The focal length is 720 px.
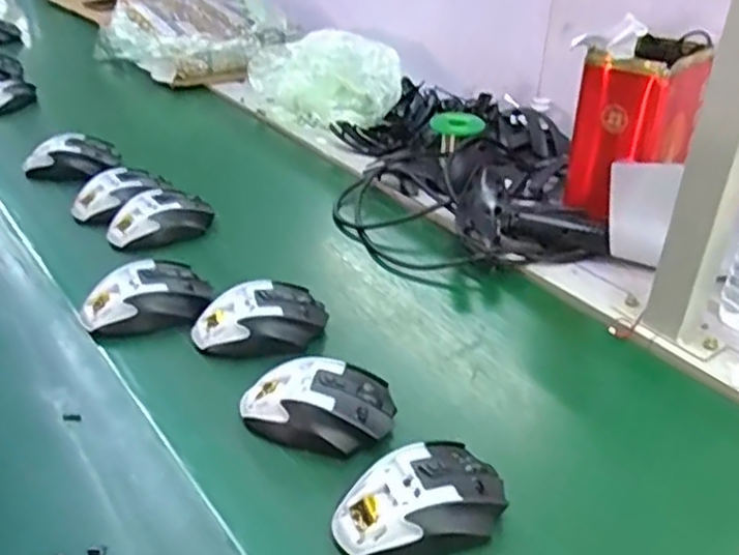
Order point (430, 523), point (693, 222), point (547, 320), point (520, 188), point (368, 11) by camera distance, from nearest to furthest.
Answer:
point (430, 523), point (693, 222), point (547, 320), point (520, 188), point (368, 11)

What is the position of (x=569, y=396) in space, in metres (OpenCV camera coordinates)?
(0.215, 0.127, 0.769)

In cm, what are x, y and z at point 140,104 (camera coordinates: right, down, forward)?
(-40.5, -30.6, 126.5)

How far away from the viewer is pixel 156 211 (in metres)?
0.779

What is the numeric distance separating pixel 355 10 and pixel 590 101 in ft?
2.196

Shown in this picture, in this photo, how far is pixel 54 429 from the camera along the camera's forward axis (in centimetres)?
53.2

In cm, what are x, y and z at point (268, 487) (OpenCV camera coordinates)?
(-7.2, 14.9, 51.0)

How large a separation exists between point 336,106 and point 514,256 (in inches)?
16.51

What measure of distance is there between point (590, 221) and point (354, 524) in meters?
0.448

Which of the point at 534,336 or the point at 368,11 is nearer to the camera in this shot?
the point at 534,336

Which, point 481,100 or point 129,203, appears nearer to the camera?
point 129,203

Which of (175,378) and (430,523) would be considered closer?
(430,523)

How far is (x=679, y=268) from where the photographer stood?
615 mm

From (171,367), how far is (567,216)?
1.432 feet

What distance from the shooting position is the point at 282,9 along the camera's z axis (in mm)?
1305

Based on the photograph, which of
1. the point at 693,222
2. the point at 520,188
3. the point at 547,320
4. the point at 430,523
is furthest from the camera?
the point at 520,188

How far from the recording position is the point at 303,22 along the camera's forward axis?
130.4cm

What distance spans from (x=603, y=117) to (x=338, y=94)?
0.454 metres

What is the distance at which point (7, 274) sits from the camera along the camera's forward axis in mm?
729

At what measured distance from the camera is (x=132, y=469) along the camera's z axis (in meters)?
0.484

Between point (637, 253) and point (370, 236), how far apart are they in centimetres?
28.3

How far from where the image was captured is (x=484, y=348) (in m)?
0.647

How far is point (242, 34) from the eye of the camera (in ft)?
3.980
